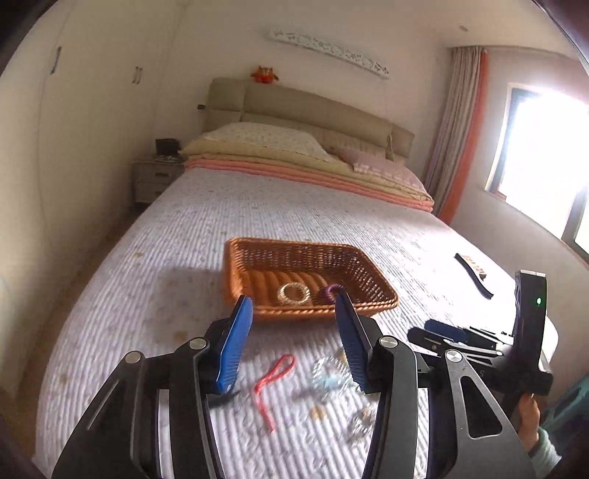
<question>what depth is the surface at (124,162) at
In m, please.</question>
<answer>1.194 metres, roughly.</answer>
<question>What's the z-distance of the surface at (341,310) from the camera in m?</question>
<answer>Around 0.107 metres.</answer>
<question>I need to know if the surface at (162,255) is closer than 0.9 metres to the camera.</question>
<answer>yep</answer>
